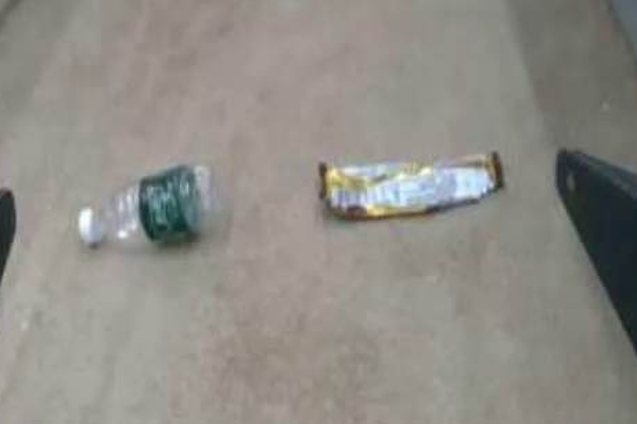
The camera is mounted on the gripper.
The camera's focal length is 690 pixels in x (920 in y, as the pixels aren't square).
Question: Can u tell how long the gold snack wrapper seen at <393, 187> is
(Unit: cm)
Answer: about 20.1 cm

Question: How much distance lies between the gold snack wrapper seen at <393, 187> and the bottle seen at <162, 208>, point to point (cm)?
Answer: about 26.3 cm

